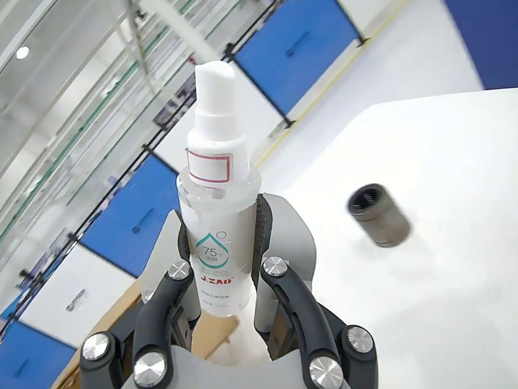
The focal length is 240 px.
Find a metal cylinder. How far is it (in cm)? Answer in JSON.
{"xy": [373, 208], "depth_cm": 27.6}
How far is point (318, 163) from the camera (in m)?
0.581
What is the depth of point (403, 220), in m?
0.293
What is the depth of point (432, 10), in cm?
203.1
